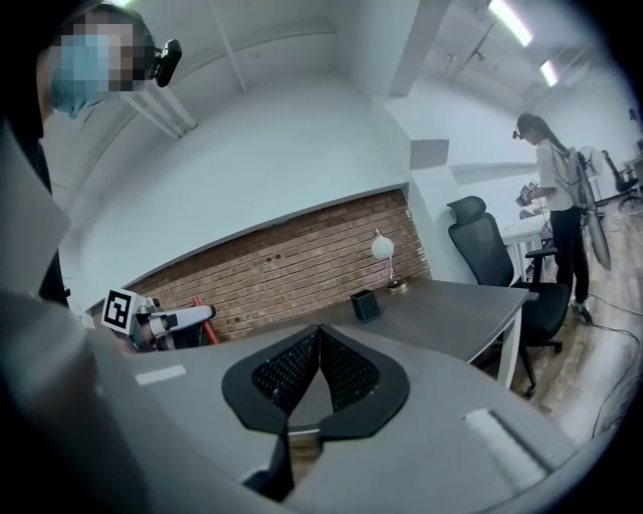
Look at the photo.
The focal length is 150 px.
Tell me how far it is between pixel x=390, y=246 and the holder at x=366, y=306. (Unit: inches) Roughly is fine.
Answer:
around 16 inches
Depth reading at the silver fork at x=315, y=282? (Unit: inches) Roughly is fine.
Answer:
no silver fork in view
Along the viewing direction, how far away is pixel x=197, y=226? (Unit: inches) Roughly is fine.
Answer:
around 36 inches
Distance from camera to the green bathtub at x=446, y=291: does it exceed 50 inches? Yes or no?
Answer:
not in view
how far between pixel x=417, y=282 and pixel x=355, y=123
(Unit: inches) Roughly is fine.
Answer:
around 51 inches
